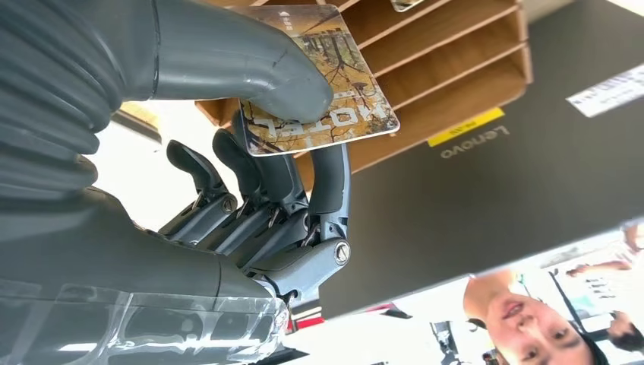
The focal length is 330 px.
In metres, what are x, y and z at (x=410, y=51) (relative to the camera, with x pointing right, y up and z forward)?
(0.057, 0.087, 0.207)

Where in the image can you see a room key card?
(351, 80)

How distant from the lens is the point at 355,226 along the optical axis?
311 mm

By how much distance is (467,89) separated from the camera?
0.780 feet

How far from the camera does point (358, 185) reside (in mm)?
337

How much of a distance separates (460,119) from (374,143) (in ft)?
0.211

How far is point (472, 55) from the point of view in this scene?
0.706 feet

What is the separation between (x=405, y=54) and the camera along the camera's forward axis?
0.208 m

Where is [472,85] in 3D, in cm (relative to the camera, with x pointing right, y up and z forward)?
(11.1, 7.4, 23.7)

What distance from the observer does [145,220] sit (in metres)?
0.487

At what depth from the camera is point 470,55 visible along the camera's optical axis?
21.6cm

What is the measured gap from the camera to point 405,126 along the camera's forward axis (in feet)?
0.817

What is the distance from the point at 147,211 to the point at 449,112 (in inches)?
16.58
